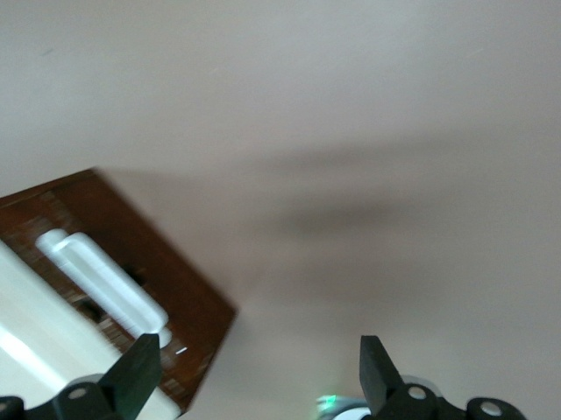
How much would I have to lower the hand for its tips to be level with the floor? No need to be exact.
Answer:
36 centimeters
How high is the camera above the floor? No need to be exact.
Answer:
48 centimeters
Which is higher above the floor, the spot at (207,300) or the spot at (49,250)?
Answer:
The spot at (49,250)
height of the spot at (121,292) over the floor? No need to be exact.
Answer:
17 centimeters
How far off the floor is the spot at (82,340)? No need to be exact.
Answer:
24 centimeters
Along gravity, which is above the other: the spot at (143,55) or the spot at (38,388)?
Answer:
The spot at (38,388)
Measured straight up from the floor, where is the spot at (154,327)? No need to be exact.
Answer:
17 centimeters
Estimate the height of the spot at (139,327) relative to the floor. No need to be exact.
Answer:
18 centimeters
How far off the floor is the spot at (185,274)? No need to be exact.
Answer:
5 centimeters
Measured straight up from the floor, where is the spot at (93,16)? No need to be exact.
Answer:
0 centimeters
